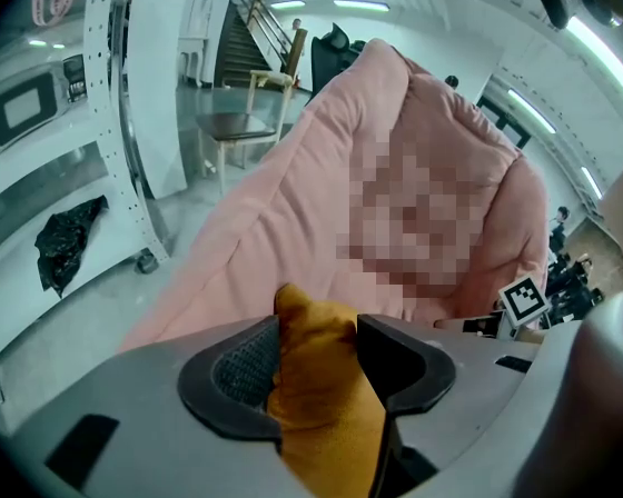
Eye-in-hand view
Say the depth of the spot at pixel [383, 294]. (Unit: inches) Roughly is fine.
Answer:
roughly 14 inches
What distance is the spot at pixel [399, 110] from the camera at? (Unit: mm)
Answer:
roughly 260 millimetres
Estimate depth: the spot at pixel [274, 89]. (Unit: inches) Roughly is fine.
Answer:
roughly 88 inches
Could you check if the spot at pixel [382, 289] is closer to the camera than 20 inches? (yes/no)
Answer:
yes
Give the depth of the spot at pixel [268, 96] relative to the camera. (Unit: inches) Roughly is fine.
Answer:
roughly 80 inches
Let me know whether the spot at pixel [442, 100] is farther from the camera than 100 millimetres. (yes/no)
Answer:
yes
